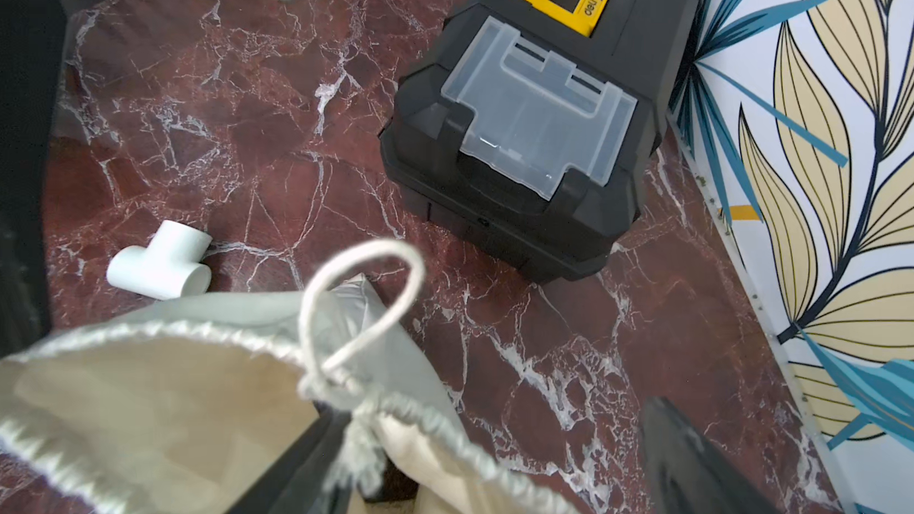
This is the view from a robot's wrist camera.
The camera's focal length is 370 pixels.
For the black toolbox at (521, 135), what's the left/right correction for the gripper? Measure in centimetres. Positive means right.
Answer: 1.3
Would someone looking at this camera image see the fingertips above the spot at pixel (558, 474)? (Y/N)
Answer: Y.
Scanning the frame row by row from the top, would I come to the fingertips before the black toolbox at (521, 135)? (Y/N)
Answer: N.
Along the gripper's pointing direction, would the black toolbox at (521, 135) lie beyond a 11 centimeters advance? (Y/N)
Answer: Y.
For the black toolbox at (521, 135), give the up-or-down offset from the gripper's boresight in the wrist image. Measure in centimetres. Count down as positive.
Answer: -1.2
